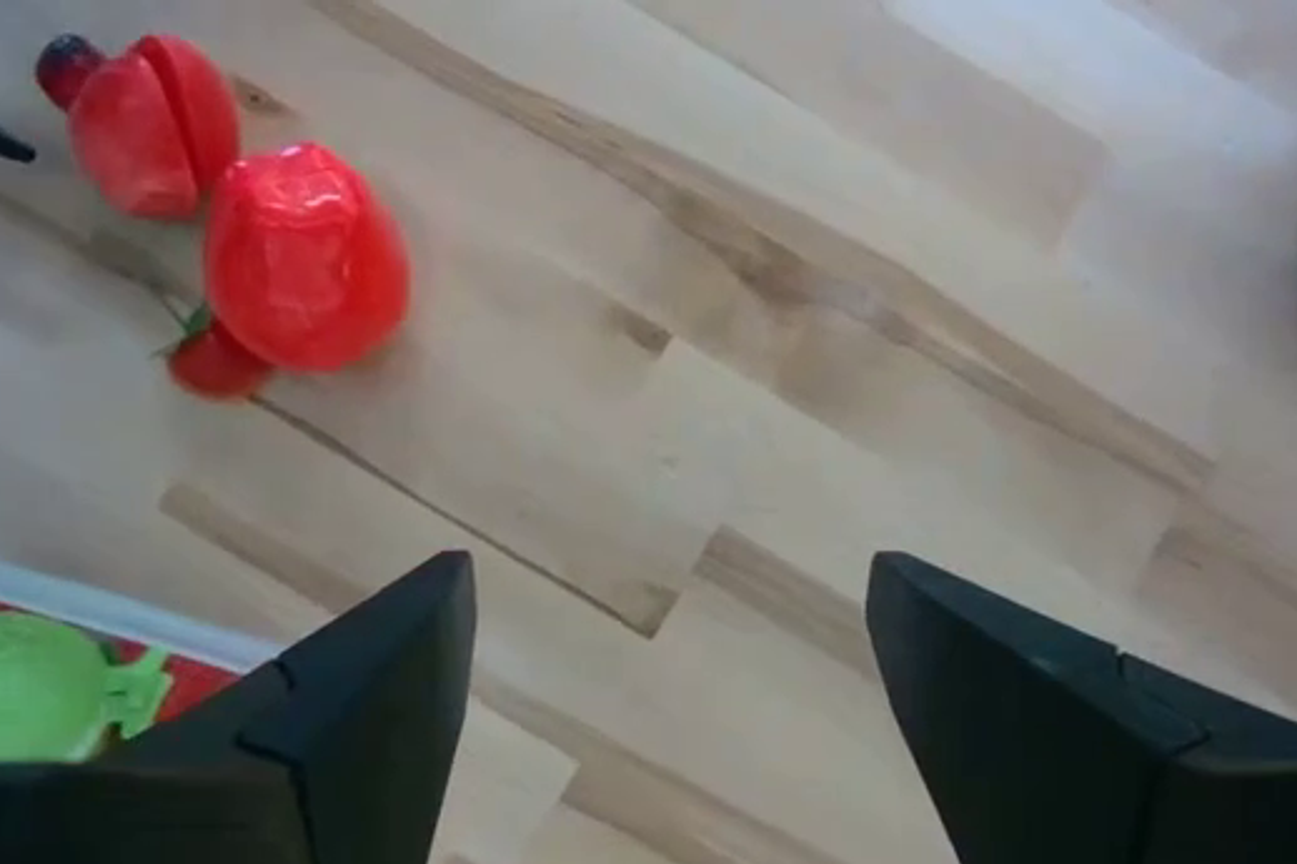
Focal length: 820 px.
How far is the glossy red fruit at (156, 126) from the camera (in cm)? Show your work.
Actual size ≈ 4.5 cm
Edges: (71, 126), (239, 126)
Size in pixels = 239 - 71 = 168 px
Distance from the camera = focal length · actual size / size in pixels = 820 · 4.5 / 168 = 22.0 cm
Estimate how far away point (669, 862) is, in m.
0.255
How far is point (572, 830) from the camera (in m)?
0.254
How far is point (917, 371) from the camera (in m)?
0.266
